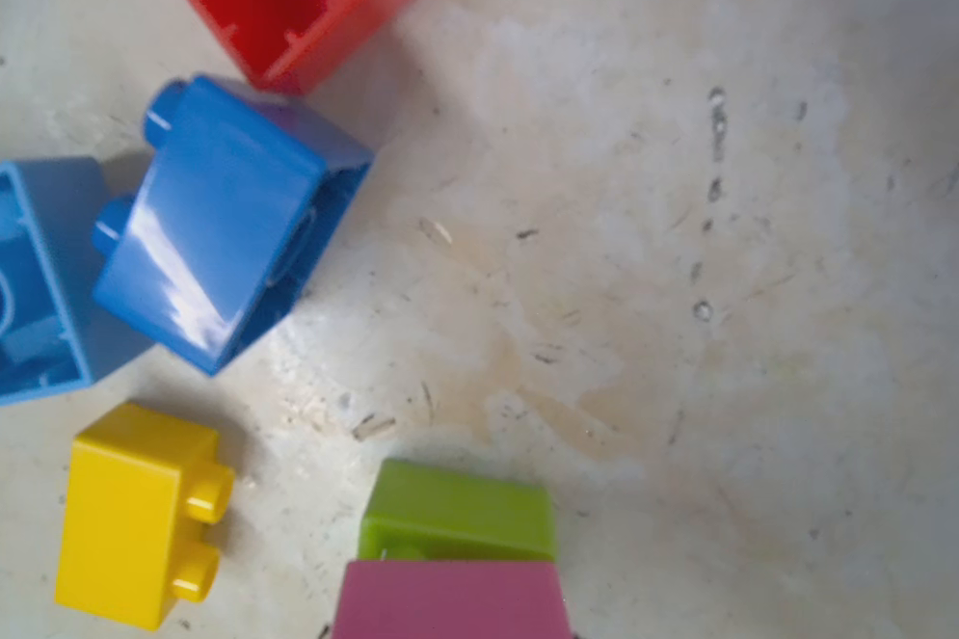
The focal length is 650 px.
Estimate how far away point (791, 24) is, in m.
0.098
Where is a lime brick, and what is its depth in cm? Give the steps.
Position in the image: (458, 513)
Edge pixels: (366, 509), (553, 512)
Apparent size = √((553 − 366)² + (512 − 509)²) = 187 px
Real size ≈ 3.2 cm
Distance from the camera = focal length × real size / apparent size = 650 × 3.2 / 187 = 11.1 cm
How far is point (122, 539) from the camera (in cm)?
11.1
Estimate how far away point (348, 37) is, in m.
0.092
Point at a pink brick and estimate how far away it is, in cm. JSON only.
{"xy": [448, 627], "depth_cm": 7.8}
